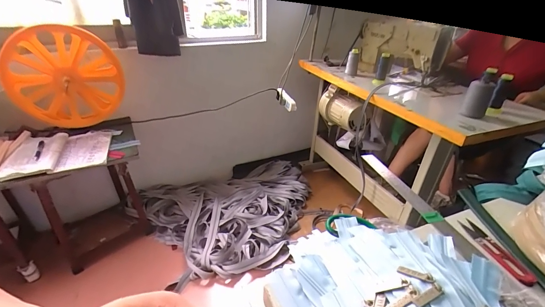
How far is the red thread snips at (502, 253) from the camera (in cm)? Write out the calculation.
Edge pixels: (458, 221), (539, 283)
Actual size ≈ 15.5 cm
Size in pixels = √((539 − 458)² + (283 − 221)²) = 102 px
Focal length ≈ 280 px
Depth = focal length × actual size ÷ size in pixels = 280 × 15.5 ÷ 102 = 42.5 cm
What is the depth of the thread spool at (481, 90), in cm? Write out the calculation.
Edge pixels: (488, 67), (470, 118)
Actual size ≈ 17.4 cm
Size in pixels = √((488 − 470)² + (118 − 67)²) = 54 px
Depth = focal length × actual size ÷ size in pixels = 280 × 17.4 ÷ 54 = 90.2 cm
